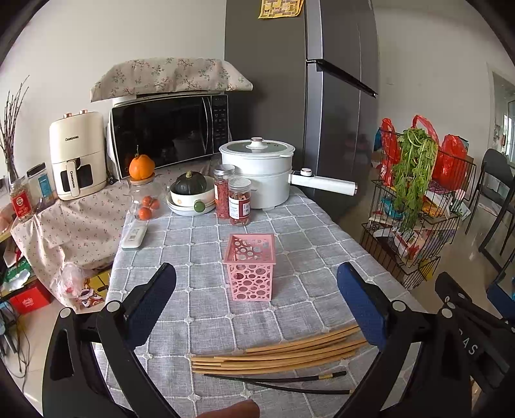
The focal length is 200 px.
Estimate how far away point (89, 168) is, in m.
0.481
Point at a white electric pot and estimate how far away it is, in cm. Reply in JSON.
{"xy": [257, 170], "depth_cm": 52.9}
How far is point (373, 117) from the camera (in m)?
1.032
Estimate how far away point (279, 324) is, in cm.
28.2
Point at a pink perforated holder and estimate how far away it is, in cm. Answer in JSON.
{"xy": [250, 267], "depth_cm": 28.6}
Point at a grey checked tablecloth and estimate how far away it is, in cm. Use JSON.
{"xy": [209, 257], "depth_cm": 42.4}
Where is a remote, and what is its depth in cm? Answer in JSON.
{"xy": [134, 237], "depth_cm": 43.9}
